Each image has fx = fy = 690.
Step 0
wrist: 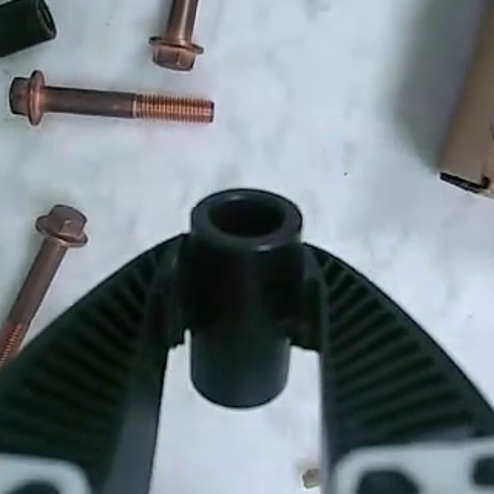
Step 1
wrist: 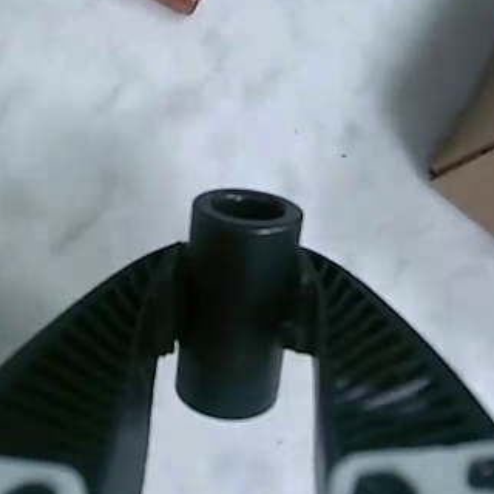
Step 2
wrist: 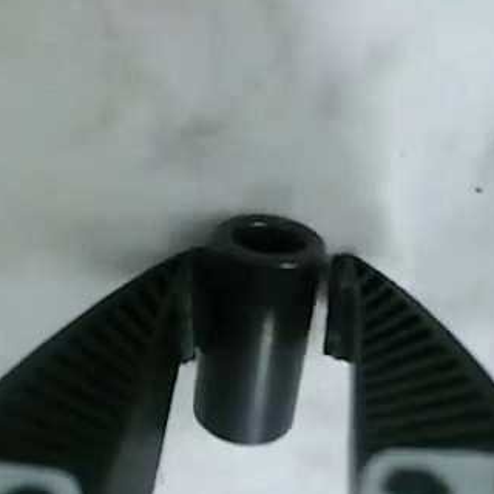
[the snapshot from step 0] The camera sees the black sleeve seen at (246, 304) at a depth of 4.8 inches.
